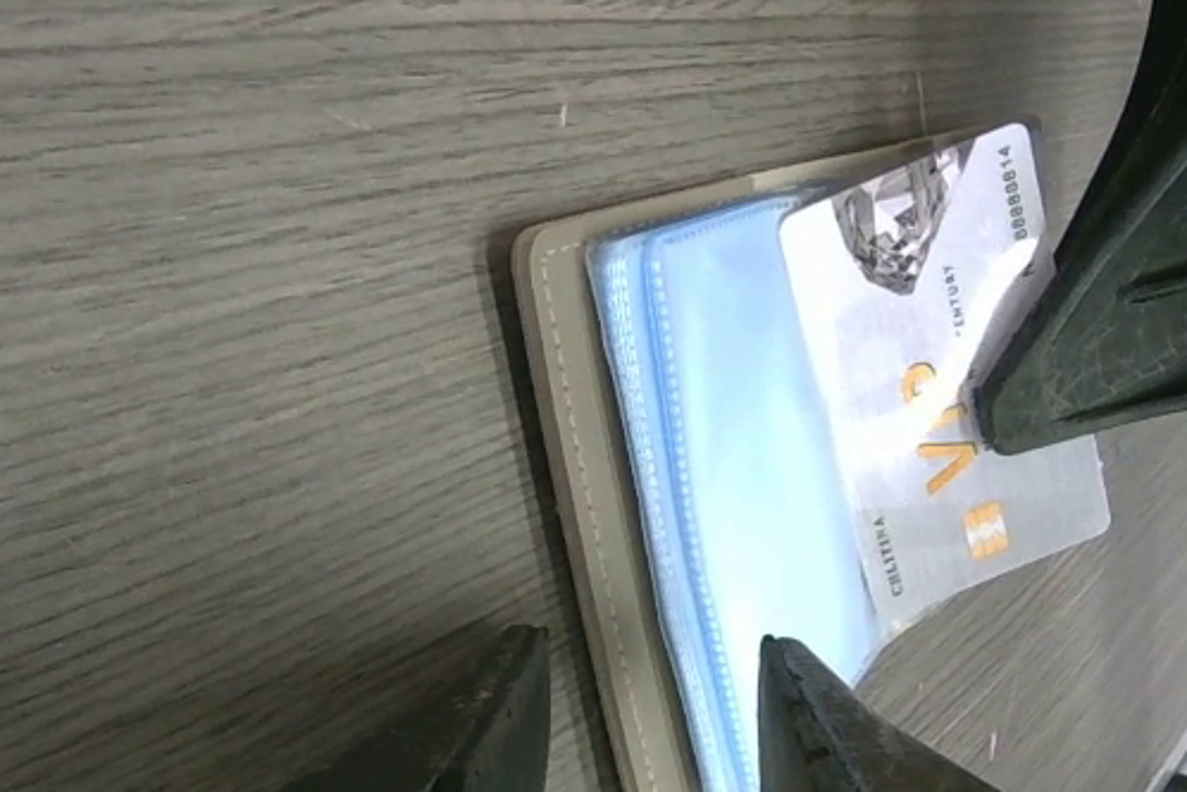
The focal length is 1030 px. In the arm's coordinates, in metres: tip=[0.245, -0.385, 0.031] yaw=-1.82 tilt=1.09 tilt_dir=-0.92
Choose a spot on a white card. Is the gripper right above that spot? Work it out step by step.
White card: pixel (918, 349)
Where the gripper would land: (593, 646)
Offset right in the image ≈ 0.074 m
Offset up in the image ≈ 0.048 m
Image right, in the arm's axes = (cos(yaw), sin(yaw)) = (cos(-1.82), sin(-1.82)) = (-0.247, -0.969)
Image up, in the arm's axes = (-sin(yaw), cos(yaw)) = (0.969, -0.247)
Move = offset right * image right + offset up * image up = 0.074 * (-0.247, -0.969) + 0.048 * (0.969, -0.247) = (0.028, -0.084) m
Target = tip + move = (0.245, -0.385) + (0.028, -0.084) = (0.273, -0.469) m
Distance to move = sqrt(0.028^2 + (-0.084)^2) = 0.089 m
Lined up (within 0.02 m)? 0.089 >= 0.02, so no
